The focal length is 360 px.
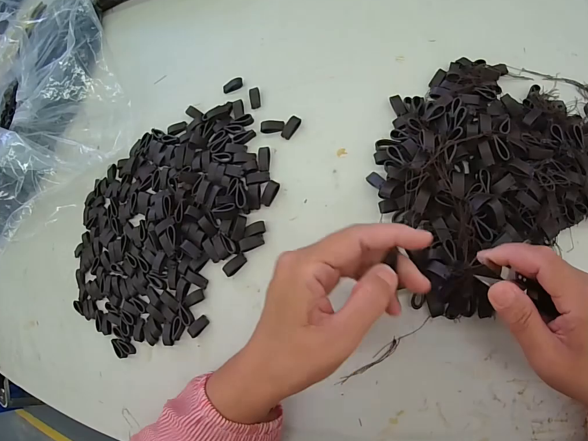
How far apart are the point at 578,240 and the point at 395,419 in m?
0.228

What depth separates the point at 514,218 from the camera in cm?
24.2

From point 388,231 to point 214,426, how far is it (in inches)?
6.58

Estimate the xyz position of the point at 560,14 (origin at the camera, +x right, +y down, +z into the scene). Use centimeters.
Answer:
(30.8, -27.5, 29.5)

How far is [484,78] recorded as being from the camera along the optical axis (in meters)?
0.282

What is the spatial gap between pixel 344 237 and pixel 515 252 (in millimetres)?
105

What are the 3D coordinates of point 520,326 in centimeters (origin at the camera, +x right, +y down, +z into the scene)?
(13.3, 6.4, 17.3)

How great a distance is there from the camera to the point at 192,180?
0.343m

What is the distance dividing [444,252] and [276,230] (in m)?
0.144

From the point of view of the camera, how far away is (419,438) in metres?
0.239

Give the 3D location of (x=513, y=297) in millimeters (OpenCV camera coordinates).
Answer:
(129, 47, 179)

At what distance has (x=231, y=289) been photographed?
31.2 centimetres

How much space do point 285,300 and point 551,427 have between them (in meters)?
0.257

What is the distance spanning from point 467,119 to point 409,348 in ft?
0.660

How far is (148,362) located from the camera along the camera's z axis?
0.319 m

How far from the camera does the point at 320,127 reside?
1.078ft

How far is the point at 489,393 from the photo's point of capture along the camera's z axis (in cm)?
23.2

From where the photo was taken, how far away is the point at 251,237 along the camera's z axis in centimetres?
31.4
